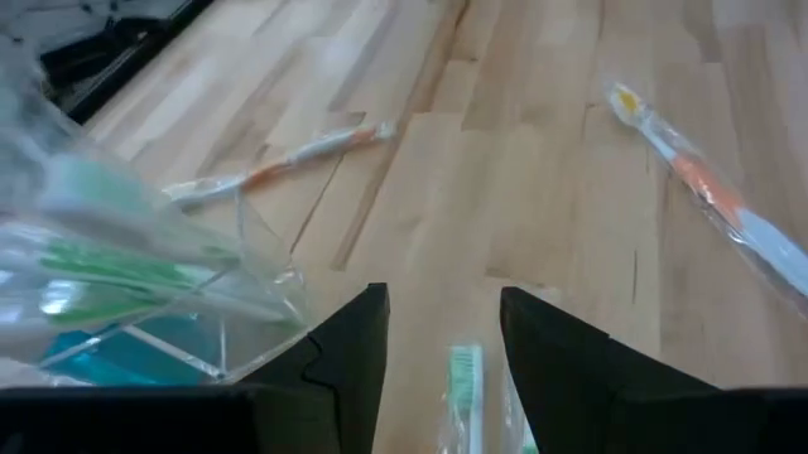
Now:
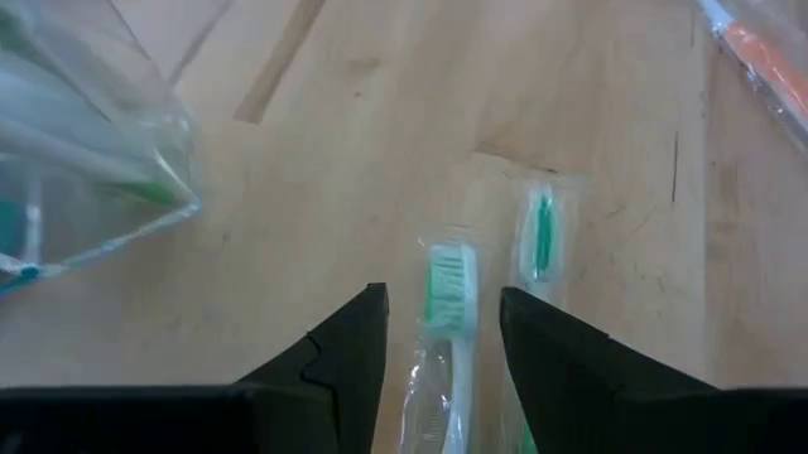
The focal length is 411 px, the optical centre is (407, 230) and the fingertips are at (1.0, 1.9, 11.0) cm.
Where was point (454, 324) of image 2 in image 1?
[468, 398]
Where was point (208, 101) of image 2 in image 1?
[313, 260]
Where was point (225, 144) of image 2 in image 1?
[325, 287]
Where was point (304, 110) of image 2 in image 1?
[373, 258]
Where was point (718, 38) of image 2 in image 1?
[669, 167]
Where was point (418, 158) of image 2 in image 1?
[446, 284]
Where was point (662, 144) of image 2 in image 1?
[623, 256]
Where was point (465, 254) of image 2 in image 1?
[474, 350]
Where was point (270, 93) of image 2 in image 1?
[351, 250]
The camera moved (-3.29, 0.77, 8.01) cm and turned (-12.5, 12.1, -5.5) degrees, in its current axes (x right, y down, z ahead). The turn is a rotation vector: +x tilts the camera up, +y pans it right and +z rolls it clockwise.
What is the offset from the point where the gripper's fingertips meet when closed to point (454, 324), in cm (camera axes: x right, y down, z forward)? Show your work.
Same point in image 1: (468, 398)
Lens distortion: small
Without the rotation = (468, 398) rotated by (12.5, -12.1, 5.5) degrees = (368, 300)
Disparity in x = 368 - 454 = -86 px
Pixels from centre = 368 - 407 = -39 px
Depth = (focal length * move right - pixels from centre * move ahead) / disparity = (411 * (-3.29) - (-39) * 8.01) / (-86) = (-1352.19 - (-312.39)) / (-86) = -1039.8 / (-86) = 12.1 cm
Right of the camera = (x - centre x) * depth / focal length = (454 - 407) * 12.1 / 411 = 1.4 cm
Down from the camera = (y - centre y) * depth / focal length = (324 - 230) * 12.1 / 411 = 2.8 cm
From the fingertips = (right, down, depth) - fingertips = (1.4, 2.8, 12.1) - (1.0, 1.9, 11.0) = (0.4, 0.9, 1.1) cm
Would the fingertips close on that exact spot? maybe
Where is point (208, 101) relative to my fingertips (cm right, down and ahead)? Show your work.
Same point in image 1: (313, 260)
Lens distortion: small
Without the rotation = (313, 260) rotated by (12.5, -12.1, 5.5) degrees = (215, 154)
Disparity in y = 154 - 101 = 53 px
Pixels from centre = 154 - 230 = -76 px
Depth = (focal length * move down - pixels from centre * move ahead) / disparity = (411 * 0.77 - (-76) * 8.01) / 53 = (316.47 - (-608.76)) / 53 = 925.23 / 53 = 17.5 cm
Right of the camera: about -8.6 cm
Down from the camera: about -5.6 cm
From the fingertips = (right, down, depth) - fingertips = (-8.6, -5.6, 17.5) - (1.0, 1.9, 11.0) = (-9.6, -7.5, 6.5) cm
Would the fingertips close on that exact spot? no
